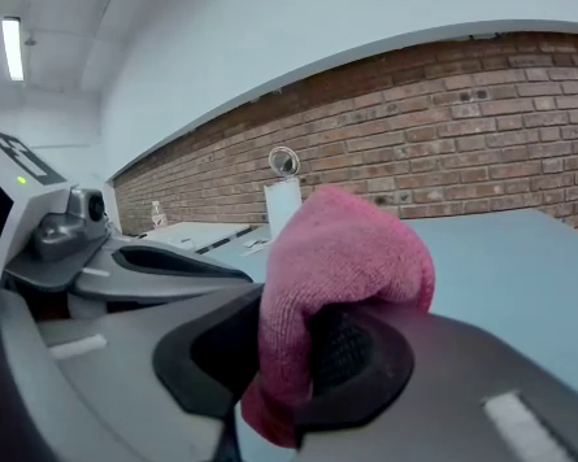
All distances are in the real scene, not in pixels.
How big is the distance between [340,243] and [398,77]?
83.7 centimetres

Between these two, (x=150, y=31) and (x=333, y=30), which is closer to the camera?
(x=333, y=30)

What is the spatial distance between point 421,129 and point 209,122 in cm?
121.0

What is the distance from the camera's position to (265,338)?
0.305ft

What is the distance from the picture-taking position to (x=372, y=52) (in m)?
0.50

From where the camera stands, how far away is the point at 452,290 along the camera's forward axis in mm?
302

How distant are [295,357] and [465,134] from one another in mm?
844

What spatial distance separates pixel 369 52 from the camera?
1.645 feet

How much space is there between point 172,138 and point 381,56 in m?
1.48

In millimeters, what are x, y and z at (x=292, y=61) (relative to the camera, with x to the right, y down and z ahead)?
(16, -671, 597)

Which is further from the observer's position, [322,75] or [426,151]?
[322,75]

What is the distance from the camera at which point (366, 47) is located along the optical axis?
18.53 inches

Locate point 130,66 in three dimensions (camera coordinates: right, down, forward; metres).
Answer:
(-1.896, -1.798, 1.379)

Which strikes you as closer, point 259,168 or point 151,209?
point 259,168

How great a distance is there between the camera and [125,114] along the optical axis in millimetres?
1613

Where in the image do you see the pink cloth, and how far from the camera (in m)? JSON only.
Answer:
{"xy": [338, 275], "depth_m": 0.083}

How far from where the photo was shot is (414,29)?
1.159 ft

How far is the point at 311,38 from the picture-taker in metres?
0.53
